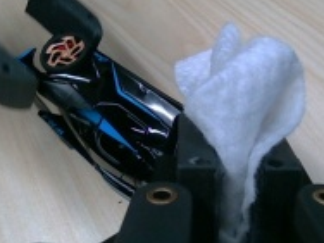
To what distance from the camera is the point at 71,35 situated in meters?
0.17

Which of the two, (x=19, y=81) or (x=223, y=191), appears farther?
(x=19, y=81)

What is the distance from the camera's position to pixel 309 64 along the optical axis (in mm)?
210

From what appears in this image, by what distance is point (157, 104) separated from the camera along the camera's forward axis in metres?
0.15

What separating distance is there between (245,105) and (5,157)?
0.17 meters

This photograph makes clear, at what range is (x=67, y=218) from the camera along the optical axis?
189 mm

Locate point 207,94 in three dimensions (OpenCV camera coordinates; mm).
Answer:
(11, -7, 89)

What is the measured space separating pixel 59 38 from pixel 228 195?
0.390 ft

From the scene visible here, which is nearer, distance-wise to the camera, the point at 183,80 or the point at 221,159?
the point at 221,159

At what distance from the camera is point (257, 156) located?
3.32 inches

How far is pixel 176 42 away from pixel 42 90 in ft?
0.36

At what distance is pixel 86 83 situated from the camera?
162 millimetres

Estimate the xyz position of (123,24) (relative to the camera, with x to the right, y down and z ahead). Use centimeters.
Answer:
(-2.7, -6.9, 26.7)

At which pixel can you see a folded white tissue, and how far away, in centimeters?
(252, 100), 8.7 centimeters

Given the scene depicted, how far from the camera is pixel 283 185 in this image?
0.07 metres

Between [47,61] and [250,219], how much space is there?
0.381ft

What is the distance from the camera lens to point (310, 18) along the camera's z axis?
9.12 inches

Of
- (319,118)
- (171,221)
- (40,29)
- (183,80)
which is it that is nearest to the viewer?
(171,221)
